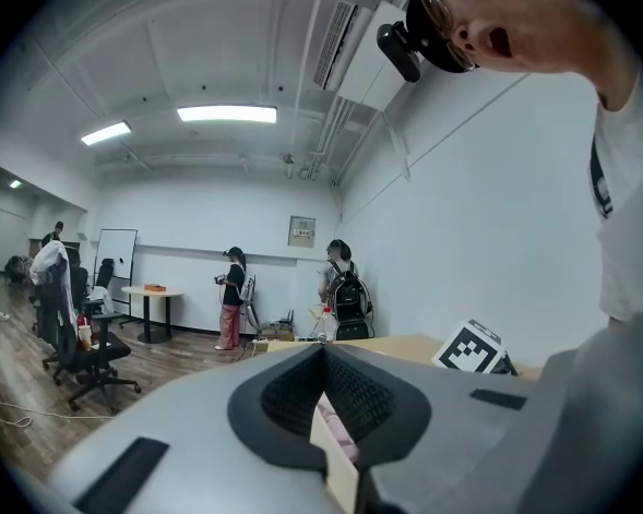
1. What's the camera's distance to the surface at (x=197, y=202)?
2.61 m
2. What's the camera's distance to the surface at (x=374, y=141)?
1.97 m
3. What's the camera's distance to the surface at (x=318, y=243)?
3.04 m
4. What's the camera's distance to the surface at (x=381, y=322)?
1.58 m
5. What's the camera's distance to the surface at (x=314, y=151)?
2.60 m
6. What's the camera's distance to the surface at (x=388, y=320)?
1.49 m
7. How far off is the surface at (x=262, y=134) from whoever took this picture?
2.26 m
